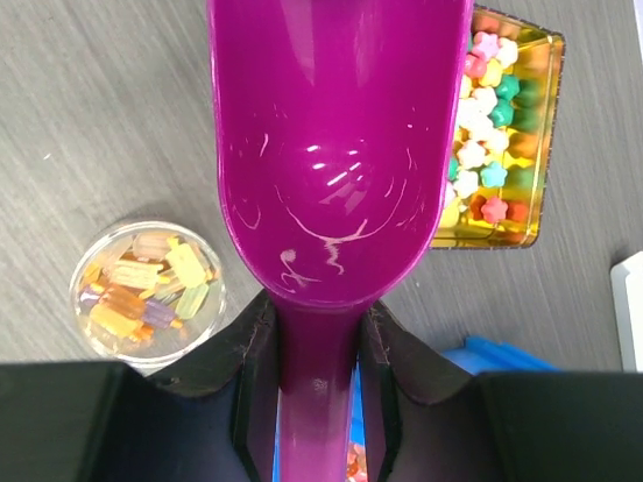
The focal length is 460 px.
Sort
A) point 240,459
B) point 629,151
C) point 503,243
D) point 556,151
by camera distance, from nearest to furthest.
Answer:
point 240,459, point 503,243, point 556,151, point 629,151

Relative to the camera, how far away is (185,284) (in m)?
0.30

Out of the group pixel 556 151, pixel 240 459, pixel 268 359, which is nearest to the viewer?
pixel 240 459

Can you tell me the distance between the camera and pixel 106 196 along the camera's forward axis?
289mm

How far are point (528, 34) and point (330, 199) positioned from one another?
0.995ft

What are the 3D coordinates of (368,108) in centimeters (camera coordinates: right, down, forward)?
(1.3, -3.7, 12.9)

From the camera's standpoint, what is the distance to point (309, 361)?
0.410 feet

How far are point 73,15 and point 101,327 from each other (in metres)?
0.19

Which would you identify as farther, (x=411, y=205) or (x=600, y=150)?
(x=600, y=150)

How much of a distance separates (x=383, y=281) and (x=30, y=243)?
24.9 centimetres

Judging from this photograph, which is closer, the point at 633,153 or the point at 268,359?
the point at 268,359

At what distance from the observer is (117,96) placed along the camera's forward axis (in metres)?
0.28

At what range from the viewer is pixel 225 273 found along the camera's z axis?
0.33 meters

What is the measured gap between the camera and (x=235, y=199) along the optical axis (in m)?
0.12

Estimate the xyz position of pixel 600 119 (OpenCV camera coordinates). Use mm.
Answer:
(279, -122, 448)

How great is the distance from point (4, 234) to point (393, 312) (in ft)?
0.93

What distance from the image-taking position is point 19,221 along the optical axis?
10.76 inches

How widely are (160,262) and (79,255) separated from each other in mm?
53

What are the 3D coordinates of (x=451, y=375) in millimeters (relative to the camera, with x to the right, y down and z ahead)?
(22, 23, 78)

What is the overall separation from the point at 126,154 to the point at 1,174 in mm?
69

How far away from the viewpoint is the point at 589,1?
417 mm

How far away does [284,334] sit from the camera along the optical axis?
0.415ft

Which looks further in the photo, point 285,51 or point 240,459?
point 285,51
